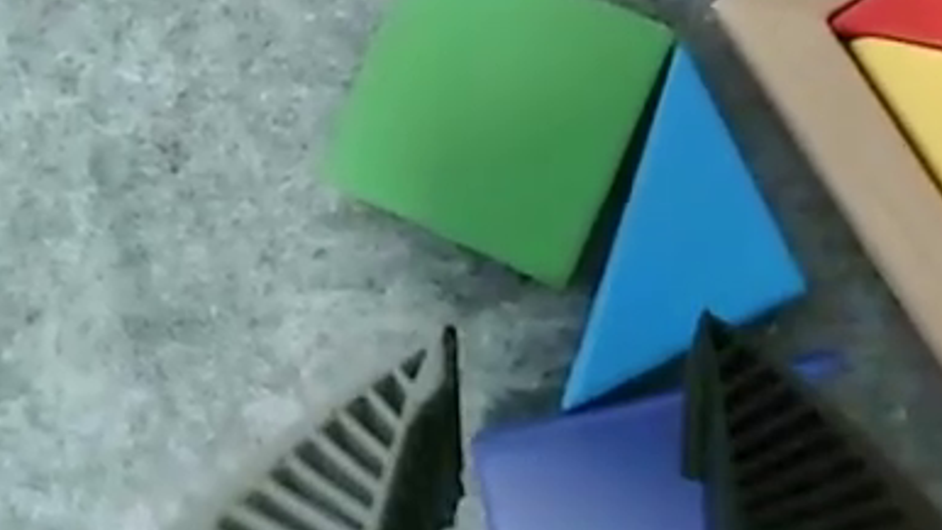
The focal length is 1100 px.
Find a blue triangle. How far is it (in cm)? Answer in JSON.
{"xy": [699, 250], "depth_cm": 13.8}
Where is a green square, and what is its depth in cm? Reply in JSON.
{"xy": [499, 98], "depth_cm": 14.0}
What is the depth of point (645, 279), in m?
0.139
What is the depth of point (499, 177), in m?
0.140
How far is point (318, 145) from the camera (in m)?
0.152
